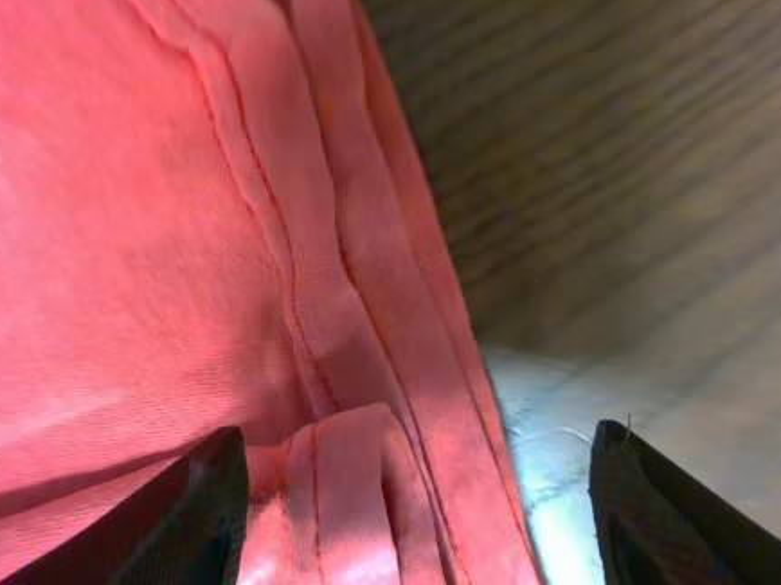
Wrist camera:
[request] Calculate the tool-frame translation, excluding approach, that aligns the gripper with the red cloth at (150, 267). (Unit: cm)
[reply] Left: 5.2 cm, up: 2.2 cm
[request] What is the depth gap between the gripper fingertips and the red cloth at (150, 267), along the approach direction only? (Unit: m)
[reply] 0.031 m
